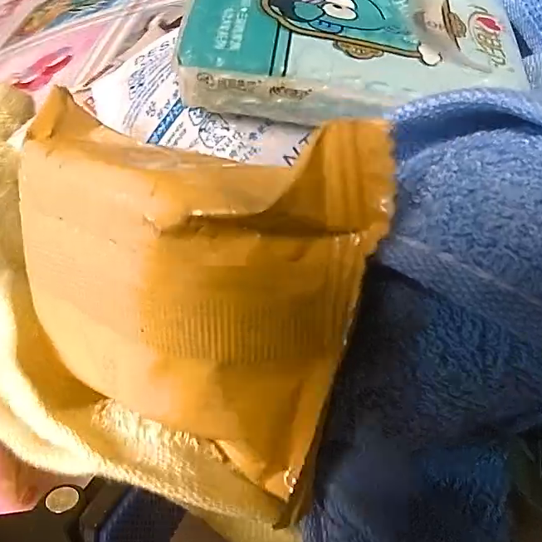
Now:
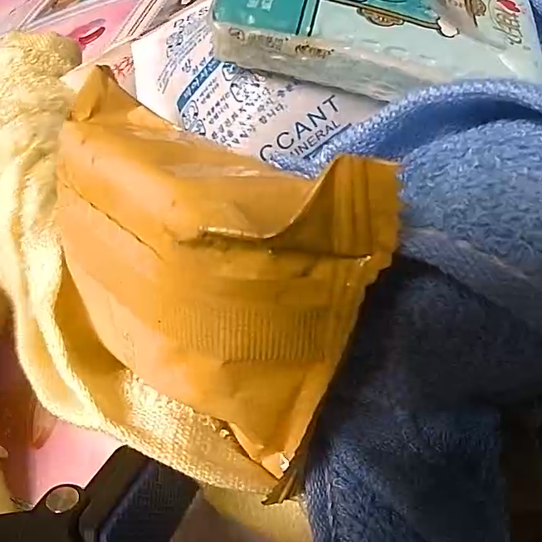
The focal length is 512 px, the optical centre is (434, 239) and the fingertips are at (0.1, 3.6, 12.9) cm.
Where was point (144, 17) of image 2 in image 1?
[110, 45]
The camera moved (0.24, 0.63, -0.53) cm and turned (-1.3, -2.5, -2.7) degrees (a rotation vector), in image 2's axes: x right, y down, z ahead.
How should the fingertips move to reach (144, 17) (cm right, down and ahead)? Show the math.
Same point in image 1: (110, 45)
Lens distortion: too large to triangulate
Estimated depth ≈ 23.2 cm
Right of the camera ≈ -16.2 cm
Down from the camera ≈ -12.3 cm
Offset = (right, down, depth) - fingertips = (-16.2, -12.3, 23.2) - (0.1, 3.6, 12.9) = (-16.3, -15.9, 10.3) cm
Between the fingers? no
